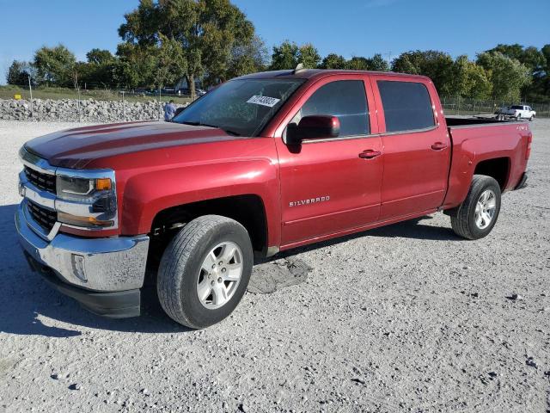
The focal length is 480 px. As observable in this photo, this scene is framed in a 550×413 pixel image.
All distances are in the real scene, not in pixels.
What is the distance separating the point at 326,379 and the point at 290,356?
335 mm

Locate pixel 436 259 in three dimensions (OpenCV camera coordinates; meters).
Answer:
(1.75, 0.57, 5.16)

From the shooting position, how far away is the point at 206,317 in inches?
134

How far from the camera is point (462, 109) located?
5369cm

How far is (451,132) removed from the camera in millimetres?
5207

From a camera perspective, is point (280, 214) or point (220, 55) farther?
point (220, 55)

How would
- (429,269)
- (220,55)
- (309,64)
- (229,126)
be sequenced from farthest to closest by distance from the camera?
1. (220,55)
2. (309,64)
3. (429,269)
4. (229,126)

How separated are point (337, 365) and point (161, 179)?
1648 millimetres

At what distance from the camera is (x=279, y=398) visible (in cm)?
274

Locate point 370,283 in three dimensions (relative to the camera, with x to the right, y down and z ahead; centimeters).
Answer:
(89, 72, 443)

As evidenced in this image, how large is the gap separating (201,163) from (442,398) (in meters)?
2.10

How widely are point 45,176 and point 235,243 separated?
1.38 m

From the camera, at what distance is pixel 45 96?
3225 centimetres

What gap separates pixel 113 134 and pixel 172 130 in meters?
0.46

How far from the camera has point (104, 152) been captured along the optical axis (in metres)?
3.12

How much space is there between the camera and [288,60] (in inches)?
2048

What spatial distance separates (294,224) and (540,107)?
81974 mm

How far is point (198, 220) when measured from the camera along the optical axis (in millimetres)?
3361

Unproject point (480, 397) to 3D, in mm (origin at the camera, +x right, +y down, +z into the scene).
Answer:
(1213, 1122, 2807)

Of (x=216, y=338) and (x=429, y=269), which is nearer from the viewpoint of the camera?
(x=216, y=338)

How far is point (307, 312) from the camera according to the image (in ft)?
12.5

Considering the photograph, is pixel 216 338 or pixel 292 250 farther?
pixel 292 250

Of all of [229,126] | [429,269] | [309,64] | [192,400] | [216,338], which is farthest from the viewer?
[309,64]
